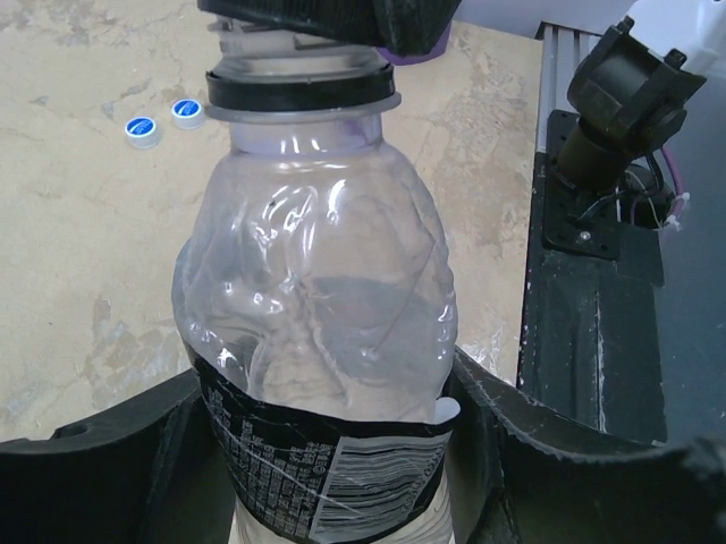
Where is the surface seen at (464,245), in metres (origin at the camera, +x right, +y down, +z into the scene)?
(0.087, -0.028, 0.410)

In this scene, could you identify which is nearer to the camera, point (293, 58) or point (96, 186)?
point (293, 58)

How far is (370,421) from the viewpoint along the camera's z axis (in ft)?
0.24

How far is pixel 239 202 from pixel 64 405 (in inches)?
12.65

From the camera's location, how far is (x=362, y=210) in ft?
0.23

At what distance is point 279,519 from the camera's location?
0.09 m

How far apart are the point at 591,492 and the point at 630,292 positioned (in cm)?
39.7

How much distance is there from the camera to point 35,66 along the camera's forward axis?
0.49 m

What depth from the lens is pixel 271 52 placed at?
0.209ft

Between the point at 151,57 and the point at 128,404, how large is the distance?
549mm

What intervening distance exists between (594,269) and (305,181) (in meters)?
0.39

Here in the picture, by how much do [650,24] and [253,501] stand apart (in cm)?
40.0

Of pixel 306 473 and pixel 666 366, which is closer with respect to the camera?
pixel 306 473

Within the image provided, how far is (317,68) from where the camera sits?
65mm

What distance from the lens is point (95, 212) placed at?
393 mm

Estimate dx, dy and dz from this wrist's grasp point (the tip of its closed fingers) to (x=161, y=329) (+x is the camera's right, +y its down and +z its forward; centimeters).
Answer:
(-15.4, 1.7, 19.4)

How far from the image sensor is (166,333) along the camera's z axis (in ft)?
1.12

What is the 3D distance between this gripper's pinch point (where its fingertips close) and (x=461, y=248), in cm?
28.0

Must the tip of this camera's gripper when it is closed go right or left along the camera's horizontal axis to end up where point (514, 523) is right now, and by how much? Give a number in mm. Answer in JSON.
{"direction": "right", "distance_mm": 32}

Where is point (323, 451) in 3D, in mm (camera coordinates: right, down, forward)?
(-8, 30, 76)

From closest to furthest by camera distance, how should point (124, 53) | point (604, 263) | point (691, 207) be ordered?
point (604, 263)
point (691, 207)
point (124, 53)

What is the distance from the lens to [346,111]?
0.07 metres

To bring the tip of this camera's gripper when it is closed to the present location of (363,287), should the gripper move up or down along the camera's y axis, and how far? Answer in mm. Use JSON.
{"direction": "up", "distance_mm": 23}

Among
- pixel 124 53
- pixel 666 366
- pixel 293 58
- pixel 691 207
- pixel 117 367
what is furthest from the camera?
pixel 124 53

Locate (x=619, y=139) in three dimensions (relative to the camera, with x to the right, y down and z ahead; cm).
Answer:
(20.3, -11.1, 35.7)

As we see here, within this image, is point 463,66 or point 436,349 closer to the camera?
point 436,349

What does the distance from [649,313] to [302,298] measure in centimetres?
40.0
